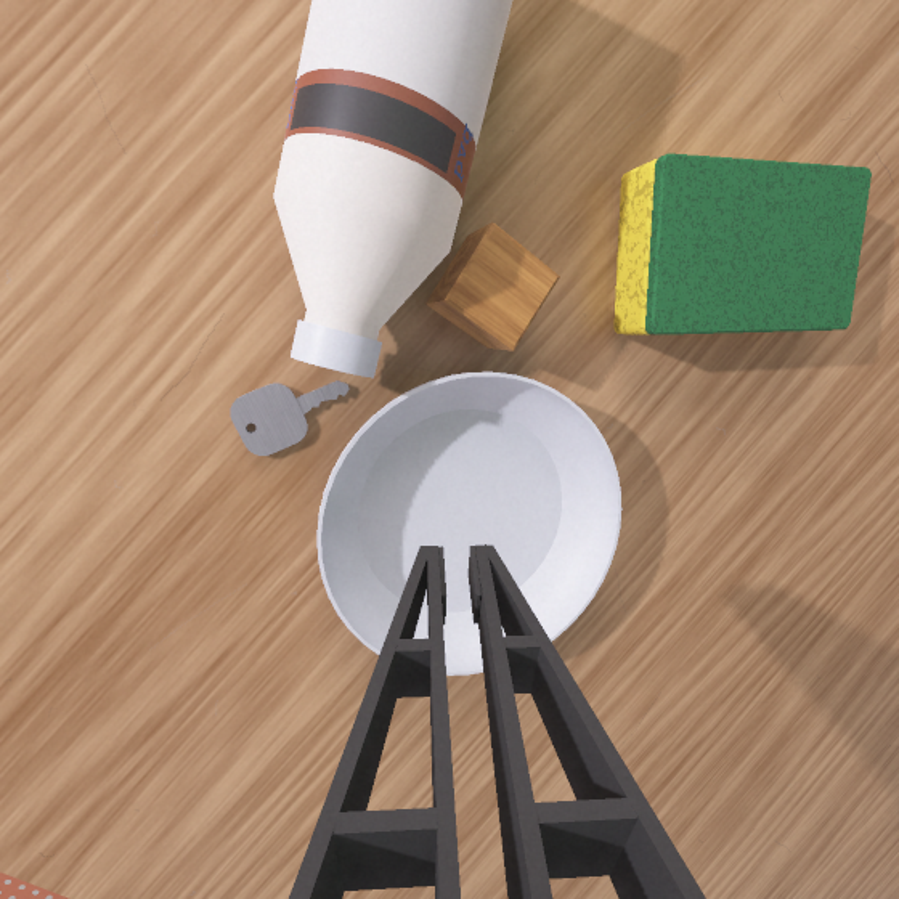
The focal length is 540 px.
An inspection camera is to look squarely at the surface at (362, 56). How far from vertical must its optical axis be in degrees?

About 25°

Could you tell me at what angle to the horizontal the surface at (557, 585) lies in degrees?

About 44°

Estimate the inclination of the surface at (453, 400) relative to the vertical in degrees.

About 55°

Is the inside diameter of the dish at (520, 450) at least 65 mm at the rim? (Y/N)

Y

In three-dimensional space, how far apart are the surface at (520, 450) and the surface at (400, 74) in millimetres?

About 153 mm

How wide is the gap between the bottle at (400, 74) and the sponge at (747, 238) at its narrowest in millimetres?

About 74 mm

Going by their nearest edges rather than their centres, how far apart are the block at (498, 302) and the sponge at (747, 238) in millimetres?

About 43 mm

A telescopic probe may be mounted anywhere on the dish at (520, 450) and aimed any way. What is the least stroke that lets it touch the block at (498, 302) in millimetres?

About 9 mm

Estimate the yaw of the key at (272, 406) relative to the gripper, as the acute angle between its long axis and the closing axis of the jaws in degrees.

About 22°

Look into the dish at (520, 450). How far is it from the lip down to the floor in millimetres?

About 23 mm

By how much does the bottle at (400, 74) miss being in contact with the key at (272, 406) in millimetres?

About 15 mm

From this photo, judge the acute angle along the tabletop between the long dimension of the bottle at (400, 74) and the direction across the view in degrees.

About 75°

